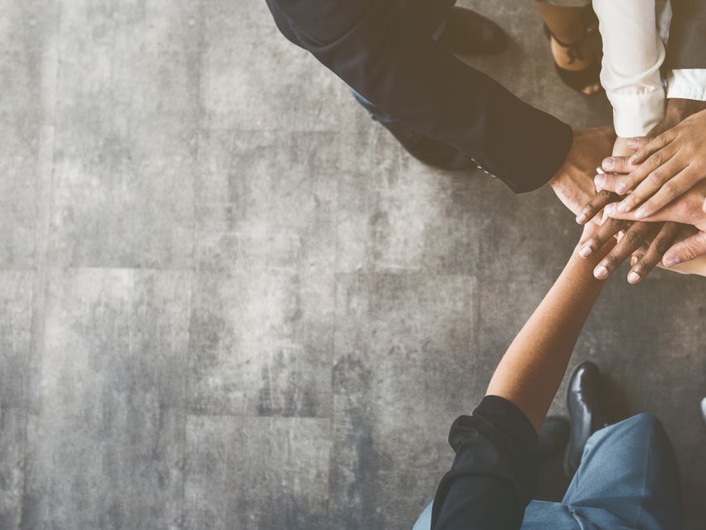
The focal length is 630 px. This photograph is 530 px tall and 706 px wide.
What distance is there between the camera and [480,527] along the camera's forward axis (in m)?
1.21

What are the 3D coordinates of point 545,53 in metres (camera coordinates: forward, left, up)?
(2.26, -0.70, 0.76)

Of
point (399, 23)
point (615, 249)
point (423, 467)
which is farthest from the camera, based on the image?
point (423, 467)

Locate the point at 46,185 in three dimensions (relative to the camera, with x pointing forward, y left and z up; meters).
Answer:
(2.36, 1.12, 0.29)

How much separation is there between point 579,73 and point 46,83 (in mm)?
1929

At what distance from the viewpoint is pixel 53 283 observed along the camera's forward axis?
2.35 m

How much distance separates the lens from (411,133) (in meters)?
1.98

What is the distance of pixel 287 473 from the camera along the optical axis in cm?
227

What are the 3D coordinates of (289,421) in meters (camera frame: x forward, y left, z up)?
(2.28, 0.22, -0.56)

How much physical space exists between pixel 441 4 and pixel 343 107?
713 mm

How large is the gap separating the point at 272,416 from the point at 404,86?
1394 millimetres

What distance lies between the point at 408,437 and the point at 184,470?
0.81m

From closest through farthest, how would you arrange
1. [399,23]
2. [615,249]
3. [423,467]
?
[399,23]
[615,249]
[423,467]

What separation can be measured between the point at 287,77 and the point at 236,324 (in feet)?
3.00

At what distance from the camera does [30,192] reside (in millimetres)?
2369

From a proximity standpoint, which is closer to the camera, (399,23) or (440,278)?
(399,23)

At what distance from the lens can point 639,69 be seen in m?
1.46

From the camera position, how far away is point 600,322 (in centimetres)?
219

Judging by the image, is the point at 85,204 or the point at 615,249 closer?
the point at 615,249

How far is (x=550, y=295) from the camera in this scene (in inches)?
63.1

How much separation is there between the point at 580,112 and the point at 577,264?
0.87m

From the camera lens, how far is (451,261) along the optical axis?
224cm
